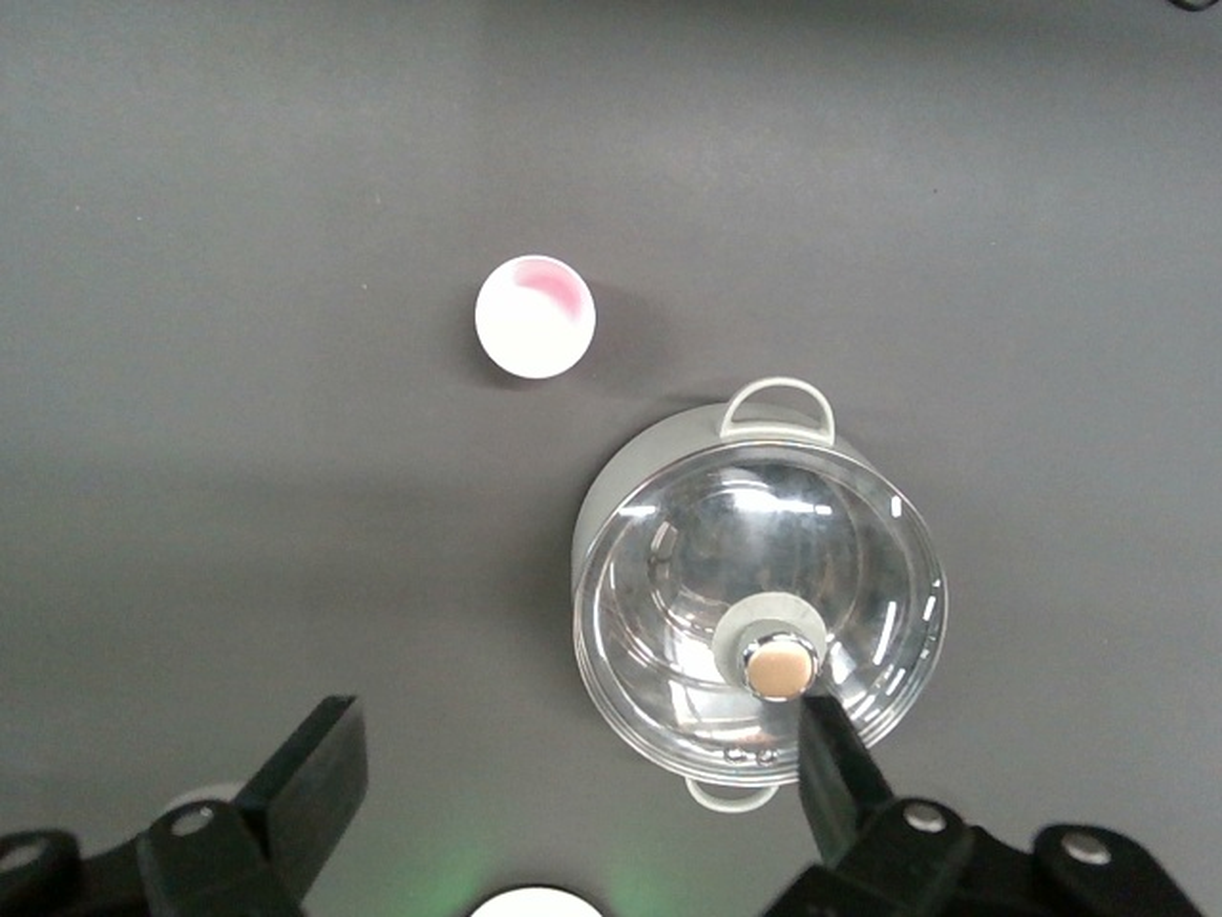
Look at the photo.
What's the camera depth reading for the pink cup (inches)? 20.2 inches.
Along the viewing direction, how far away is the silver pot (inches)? Looks like 17.1 inches.
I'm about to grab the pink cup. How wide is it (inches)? The pink cup: about 3.2 inches.
